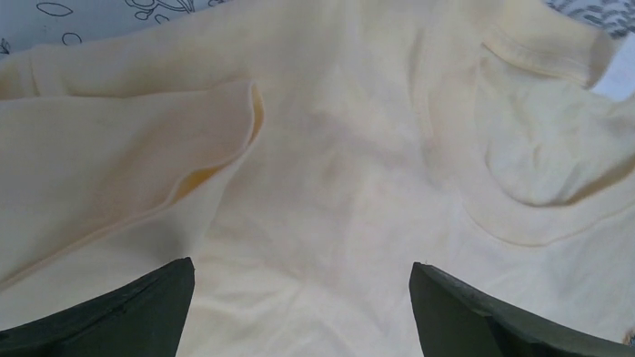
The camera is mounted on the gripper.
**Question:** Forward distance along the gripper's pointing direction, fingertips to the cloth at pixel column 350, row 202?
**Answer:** 0.055 m.

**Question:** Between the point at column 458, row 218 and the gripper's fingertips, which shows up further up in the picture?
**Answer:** The point at column 458, row 218.

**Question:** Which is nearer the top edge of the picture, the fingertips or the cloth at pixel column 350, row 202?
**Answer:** The cloth at pixel column 350, row 202.

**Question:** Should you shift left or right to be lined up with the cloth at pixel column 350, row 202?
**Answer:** Right.

